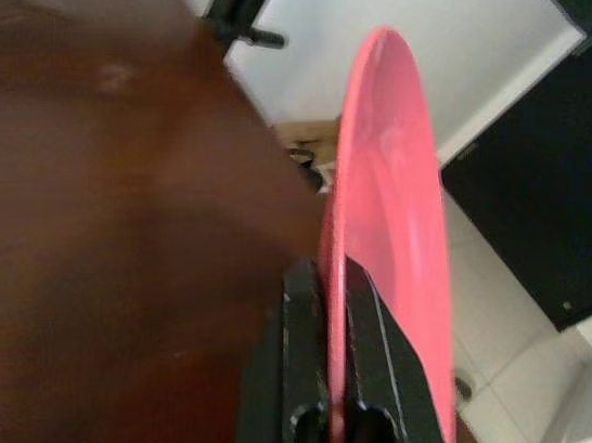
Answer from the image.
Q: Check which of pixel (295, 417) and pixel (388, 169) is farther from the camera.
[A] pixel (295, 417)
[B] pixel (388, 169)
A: B
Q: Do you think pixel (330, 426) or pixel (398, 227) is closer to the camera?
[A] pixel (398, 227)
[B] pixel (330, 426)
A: B
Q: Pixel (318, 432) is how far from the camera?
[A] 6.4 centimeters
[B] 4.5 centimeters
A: A
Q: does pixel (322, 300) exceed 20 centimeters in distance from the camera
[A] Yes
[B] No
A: B
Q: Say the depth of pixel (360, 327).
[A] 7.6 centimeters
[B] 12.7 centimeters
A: A
